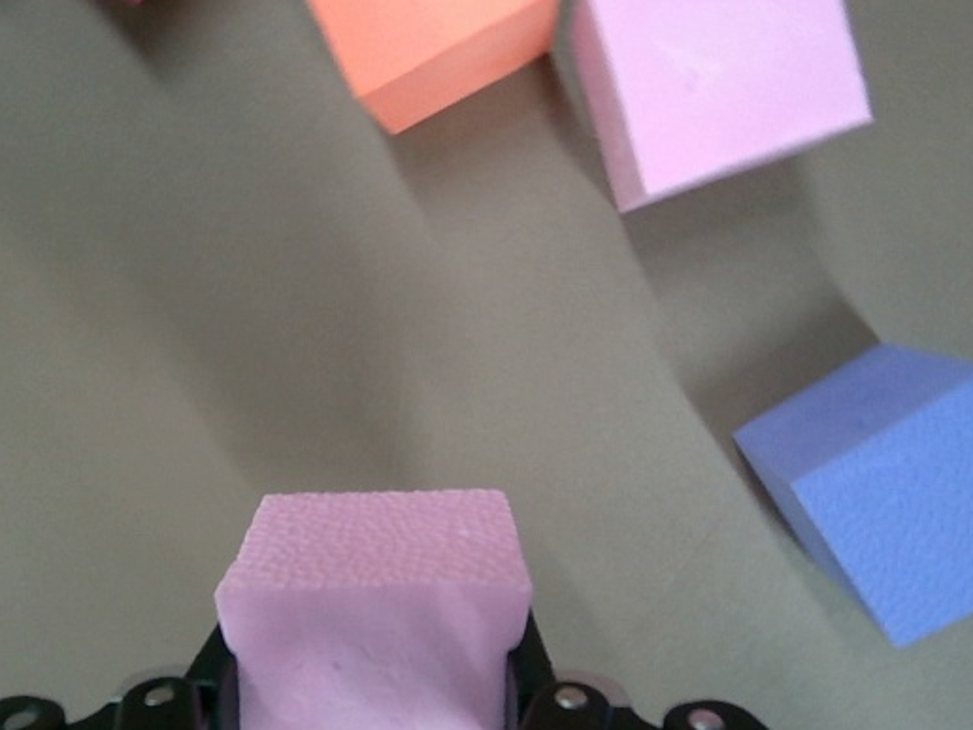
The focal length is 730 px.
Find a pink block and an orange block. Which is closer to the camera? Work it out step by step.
Pink block: at (376, 610), depth: about 12.8 cm
Orange block: at (430, 12), depth: about 19.8 cm
Depths: 12.8 < 19.8
Closer: pink block
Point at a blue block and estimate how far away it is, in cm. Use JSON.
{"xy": [892, 464], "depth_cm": 20.3}
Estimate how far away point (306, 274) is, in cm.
27.5
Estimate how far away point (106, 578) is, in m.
0.306
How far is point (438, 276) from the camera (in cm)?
26.9
